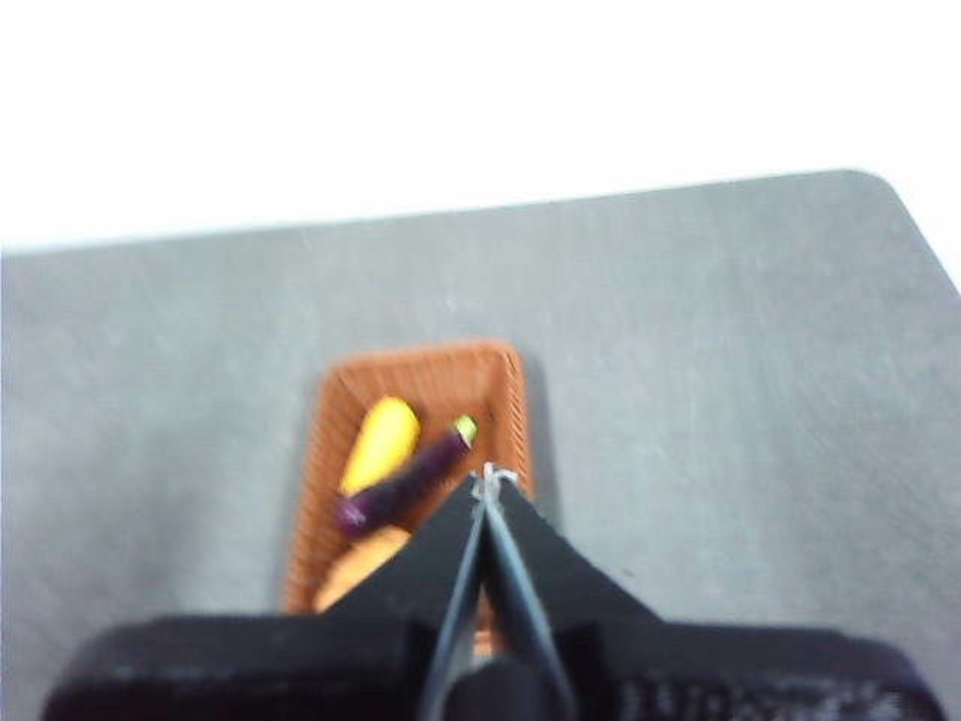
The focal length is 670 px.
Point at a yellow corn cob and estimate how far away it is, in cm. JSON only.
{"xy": [385, 442], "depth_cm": 59.6}
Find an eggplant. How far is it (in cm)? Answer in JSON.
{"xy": [382, 502], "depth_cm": 53.6}
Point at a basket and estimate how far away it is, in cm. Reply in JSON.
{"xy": [445, 382], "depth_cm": 66.2}
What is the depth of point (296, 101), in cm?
77.2
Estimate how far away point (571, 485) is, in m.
0.610
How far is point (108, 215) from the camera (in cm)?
90.3
